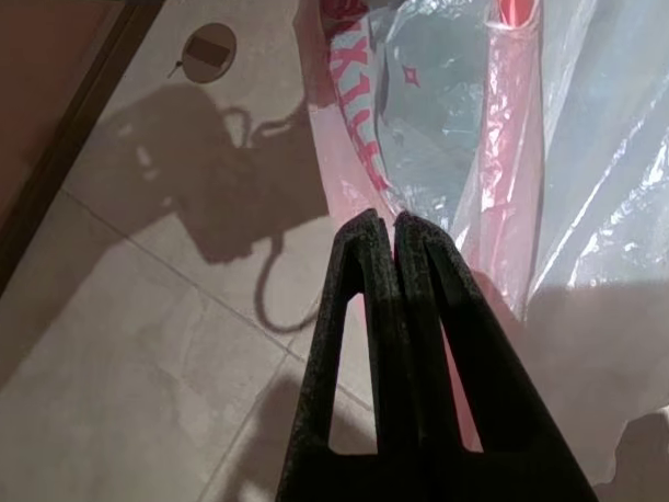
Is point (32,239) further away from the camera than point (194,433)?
Yes
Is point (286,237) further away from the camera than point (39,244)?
No
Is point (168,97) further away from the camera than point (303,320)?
Yes
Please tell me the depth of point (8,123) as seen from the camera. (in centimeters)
61.9 centimetres
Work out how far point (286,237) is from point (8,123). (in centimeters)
27.1 centimetres
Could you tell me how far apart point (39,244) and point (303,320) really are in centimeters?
30.1 centimetres
